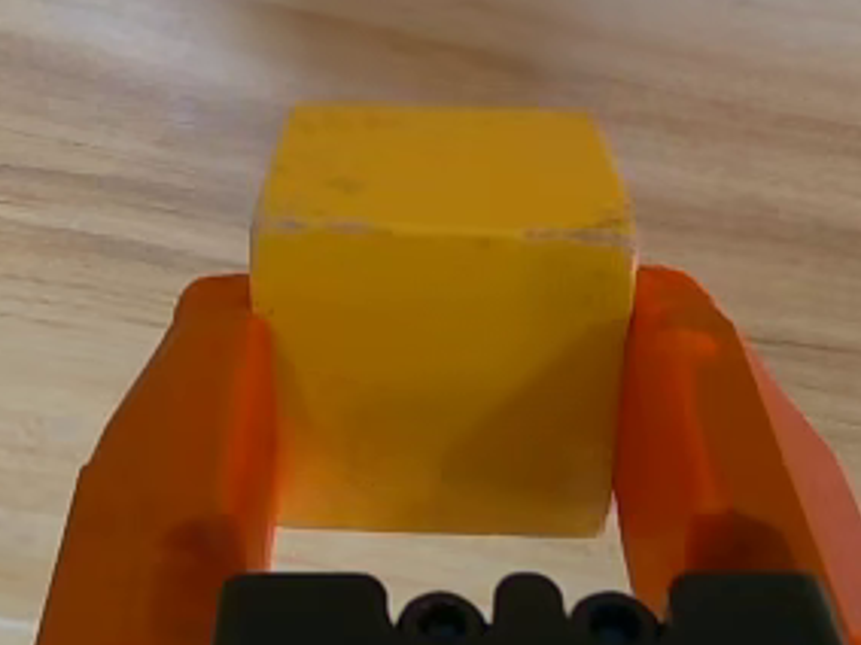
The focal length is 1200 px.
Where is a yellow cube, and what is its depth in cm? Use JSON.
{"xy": [442, 254], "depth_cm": 12.6}
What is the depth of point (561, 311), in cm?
12.8
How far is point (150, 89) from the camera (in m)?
0.187
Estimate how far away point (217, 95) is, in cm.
18.7
